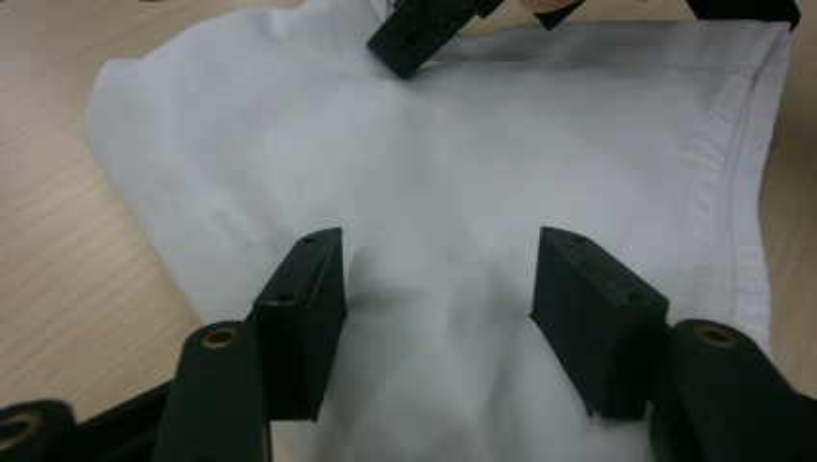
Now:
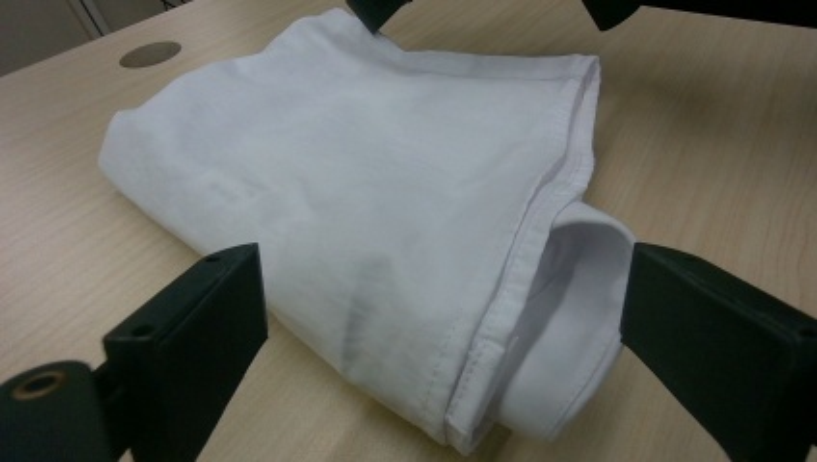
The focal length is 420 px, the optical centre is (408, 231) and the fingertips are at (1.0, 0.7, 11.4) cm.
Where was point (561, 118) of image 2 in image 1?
[718, 138]
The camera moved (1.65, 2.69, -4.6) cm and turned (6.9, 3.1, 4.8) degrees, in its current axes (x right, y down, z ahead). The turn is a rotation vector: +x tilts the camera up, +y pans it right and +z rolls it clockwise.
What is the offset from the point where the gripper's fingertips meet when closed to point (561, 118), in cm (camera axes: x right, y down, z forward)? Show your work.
In image 1: (718, 138)
Lens distortion: small
Corrected for the turn = (718, 138) rotated by (-6.9, -3.1, -4.8) degrees = (672, 169)
Parallax in x = 672 - 561 = 111 px
Pixels from centre = 672 - 408 = 264 px
Depth = (focal length · move right - pixels from centre · move ahead) / parallax = (420 · 1.65 - 264 · (-4.6)) / 111 = (693 - (-1214.4)) / 111 = 1907.4 / 111 = 17.2 cm
Right of the camera = (x - centre x) · depth / focal length = (561 - 408) · 17.2 / 420 = 6.3 cm
Down from the camera = (y - centre y) · depth / focal length = (118 - 231) · 17.2 / 420 = -4.6 cm
Offset = (right, down, depth) - fingertips = (6.3, -4.6, 17.2) - (1.0, 0.7, 11.4) = (5.3, -5.3, 5.8) cm
Between the fingers? no
